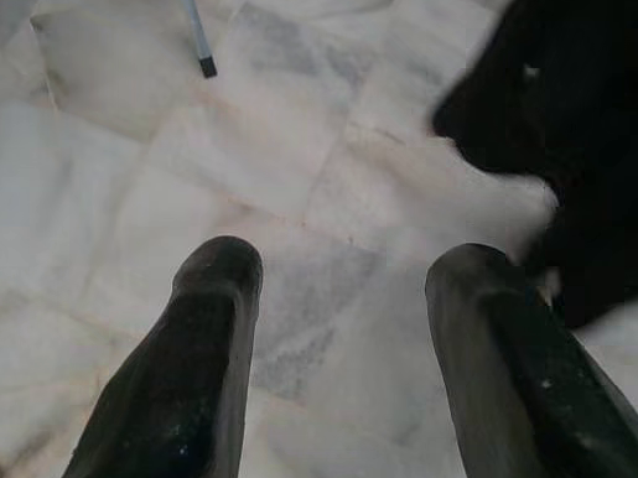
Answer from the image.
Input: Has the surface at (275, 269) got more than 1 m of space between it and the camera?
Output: no
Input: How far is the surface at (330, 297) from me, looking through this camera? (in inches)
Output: ~28.5 in
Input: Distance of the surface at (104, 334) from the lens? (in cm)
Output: ~68.7 cm
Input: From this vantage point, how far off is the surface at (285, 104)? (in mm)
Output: ~824 mm
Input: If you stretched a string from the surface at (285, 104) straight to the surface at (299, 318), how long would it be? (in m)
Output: ~0.356 m
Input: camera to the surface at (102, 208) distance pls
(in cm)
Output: ~74.9 cm
